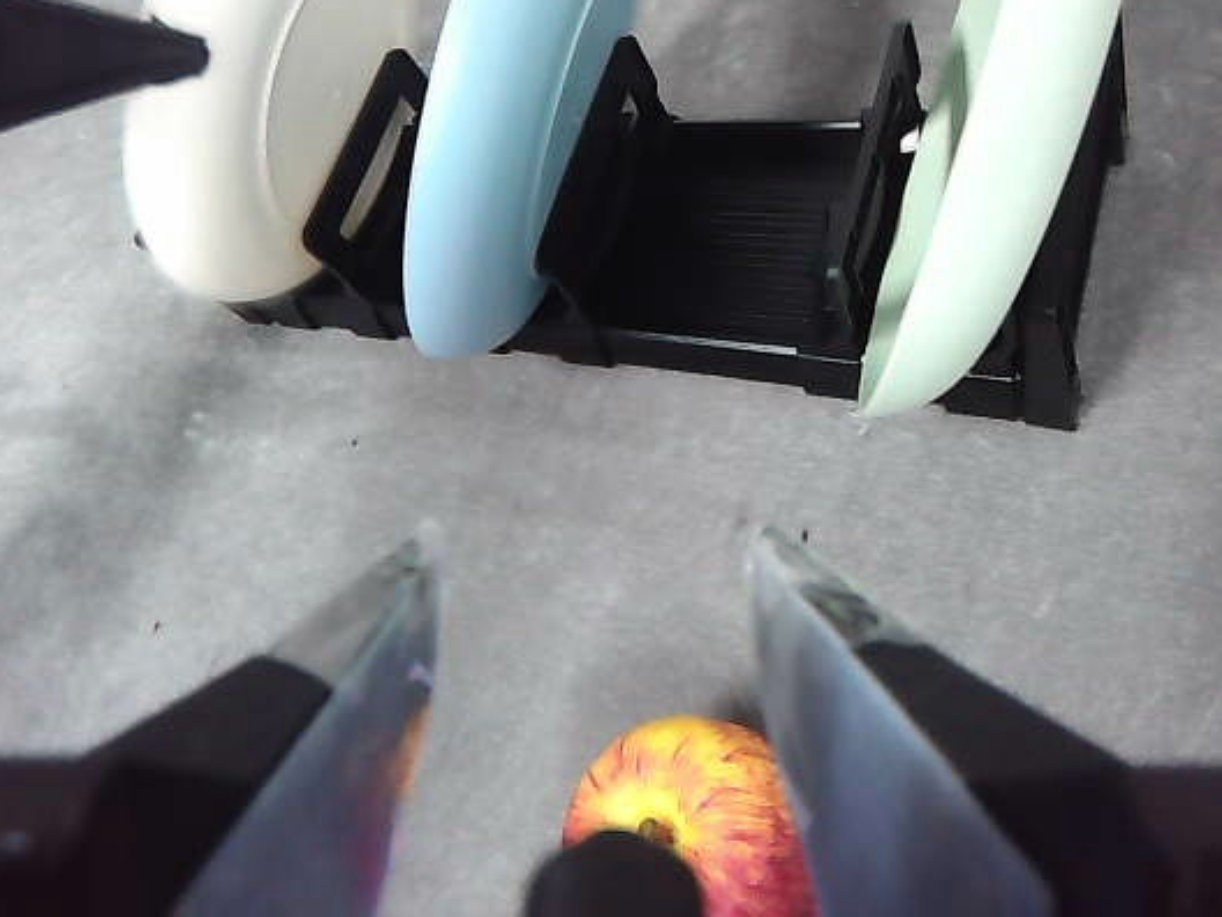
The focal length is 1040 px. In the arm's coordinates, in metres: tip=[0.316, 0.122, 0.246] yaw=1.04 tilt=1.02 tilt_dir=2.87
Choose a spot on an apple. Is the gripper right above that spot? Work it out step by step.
Apple: at (688, 800)
Where the gripper would land: (890, 852)
Gap right in the picture ≈ -0.042 m
Gap up in the picture ≈ 0.005 m
Picture right, in the arm's axes = (cos(yaw), sin(yaw)) = (cos(1.04), sin(1.04)) = (0.506, 0.862)
Picture up, in the arm's axes = (-sin(yaw), cos(yaw)) = (-0.862, 0.506)
Move = gap right × picture right + gap up × picture up = -0.042 × (0.506, 0.862) + 0.005 × (-0.862, 0.506) = (-0.026, -0.034) m
Goal = tip + move = (0.316, 0.122) + (-0.026, -0.034) = (0.290, 0.088) m
Distance to move = √((-0.026)² + (-0.034)²) = 0.043 m
Lined up (within 0.02 m)? 0.043 ≥ 0.02, so no
